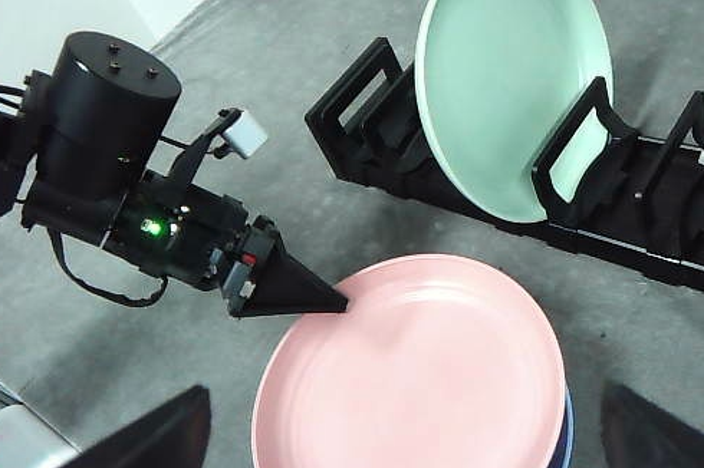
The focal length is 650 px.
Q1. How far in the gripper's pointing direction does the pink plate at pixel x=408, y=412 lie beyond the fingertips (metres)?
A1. 0.253

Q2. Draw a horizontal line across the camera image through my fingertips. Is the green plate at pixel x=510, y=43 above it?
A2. yes

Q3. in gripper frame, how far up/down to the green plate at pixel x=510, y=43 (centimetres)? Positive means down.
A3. -4.1

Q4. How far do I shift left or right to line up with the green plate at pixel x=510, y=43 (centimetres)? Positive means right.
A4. 7.8

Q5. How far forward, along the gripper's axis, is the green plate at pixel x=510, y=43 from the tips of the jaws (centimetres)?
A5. 39.5

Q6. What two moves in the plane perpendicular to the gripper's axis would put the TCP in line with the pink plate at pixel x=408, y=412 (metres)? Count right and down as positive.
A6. 0.002, 0.182

